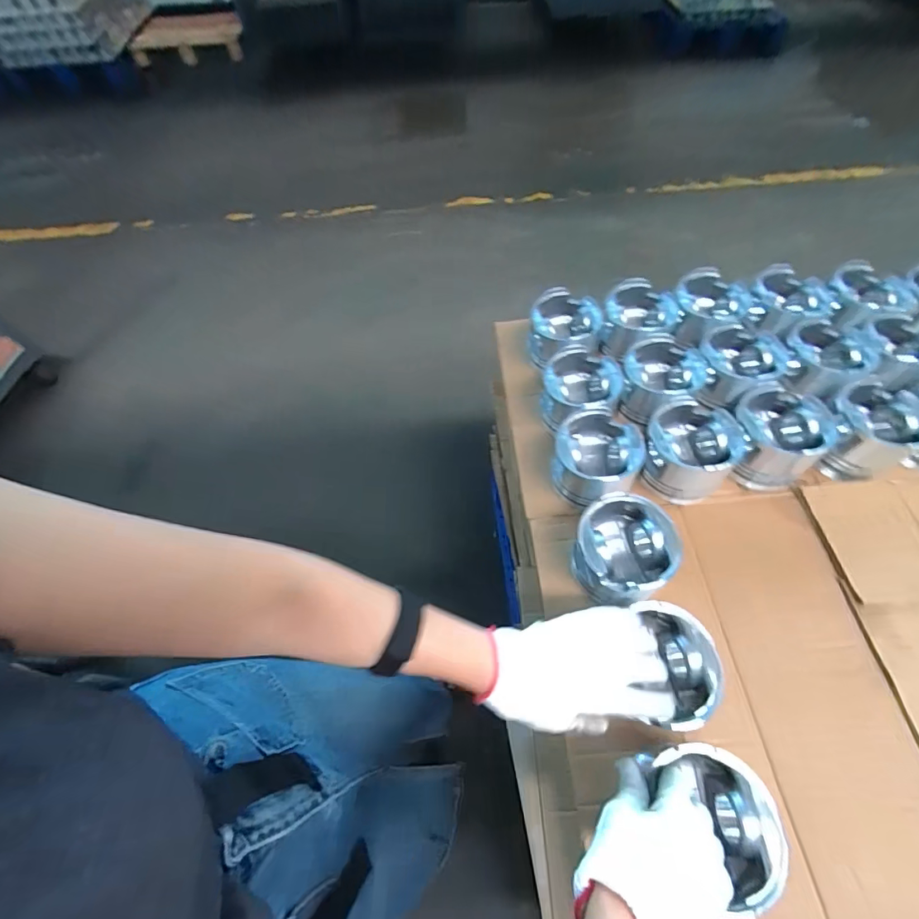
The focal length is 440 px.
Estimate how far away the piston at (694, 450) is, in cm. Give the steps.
Opposite edges: (689, 396), (689, 503)
Real size ≈ 14.3 cm
Size in pixels = 503 - 396 = 107 px
Depth = focal length × real size / size in pixels = 440 × 14.3 / 107 = 58.8 cm
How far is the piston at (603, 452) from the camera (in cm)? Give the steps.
Opposite edges: (587, 409), (586, 506)
Real size ≈ 12.9 cm
Size in pixels = √((587 - 586)² + (506 - 409)²) = 97 px
Depth = focal length × real size / size in pixels = 440 × 12.9 / 97 = 58.5 cm
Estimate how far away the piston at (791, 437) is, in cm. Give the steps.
Opposite edges: (777, 382), (776, 490)
Real size ≈ 14.8 cm
Size in pixels = √((777 - 776)² + (490 - 382)²) = 108 px
Depth = focal length × real size / size in pixels = 440 × 14.8 / 108 = 60.3 cm
